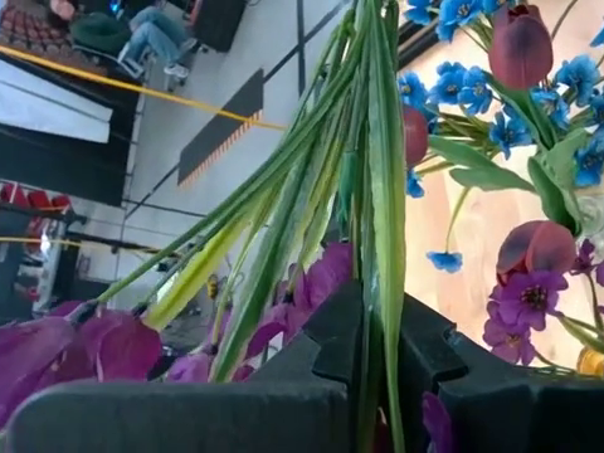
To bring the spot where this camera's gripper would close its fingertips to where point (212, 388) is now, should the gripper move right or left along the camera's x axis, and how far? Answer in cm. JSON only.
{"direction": "left", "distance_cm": 2.6}

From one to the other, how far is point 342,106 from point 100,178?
16.854 feet

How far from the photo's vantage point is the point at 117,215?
15.492ft

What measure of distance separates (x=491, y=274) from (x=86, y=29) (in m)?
4.79

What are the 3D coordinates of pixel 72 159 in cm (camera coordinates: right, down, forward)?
(-247.1, -72.7, 457.4)

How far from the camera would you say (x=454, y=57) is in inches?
25.37

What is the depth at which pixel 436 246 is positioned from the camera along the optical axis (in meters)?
0.59

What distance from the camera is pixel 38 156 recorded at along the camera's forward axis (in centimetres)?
438.9

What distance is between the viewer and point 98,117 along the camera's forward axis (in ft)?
15.74

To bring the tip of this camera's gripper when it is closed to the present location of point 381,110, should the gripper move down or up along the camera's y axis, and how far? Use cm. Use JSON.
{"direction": "up", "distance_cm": 5.1}

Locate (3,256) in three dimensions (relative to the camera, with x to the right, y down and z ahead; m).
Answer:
(-1.664, 0.166, 2.382)

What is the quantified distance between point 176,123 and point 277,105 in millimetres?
1986

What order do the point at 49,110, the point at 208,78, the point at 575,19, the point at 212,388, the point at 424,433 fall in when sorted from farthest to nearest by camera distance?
1. the point at 49,110
2. the point at 208,78
3. the point at 575,19
4. the point at 424,433
5. the point at 212,388

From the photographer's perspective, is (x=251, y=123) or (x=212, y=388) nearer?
(x=212, y=388)

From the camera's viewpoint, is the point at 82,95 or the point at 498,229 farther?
the point at 82,95

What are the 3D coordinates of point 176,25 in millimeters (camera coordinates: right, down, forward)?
(-1171, -1892, 3929)

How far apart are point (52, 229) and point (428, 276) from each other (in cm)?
256.7

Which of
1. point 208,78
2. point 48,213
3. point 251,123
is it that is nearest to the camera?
point 48,213

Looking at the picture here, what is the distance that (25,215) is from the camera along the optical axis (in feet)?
8.05

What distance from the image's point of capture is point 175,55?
4212 millimetres

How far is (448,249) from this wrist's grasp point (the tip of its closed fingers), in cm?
50.4

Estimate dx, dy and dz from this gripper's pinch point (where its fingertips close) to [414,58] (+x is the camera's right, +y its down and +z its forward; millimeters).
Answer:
(184, -321, 609)

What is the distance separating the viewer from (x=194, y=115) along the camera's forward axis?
402.4 cm

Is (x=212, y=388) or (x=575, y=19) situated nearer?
(x=212, y=388)

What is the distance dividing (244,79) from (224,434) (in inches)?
136.72

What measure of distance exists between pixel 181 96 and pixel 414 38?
413.9cm

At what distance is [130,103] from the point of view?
5.03 m
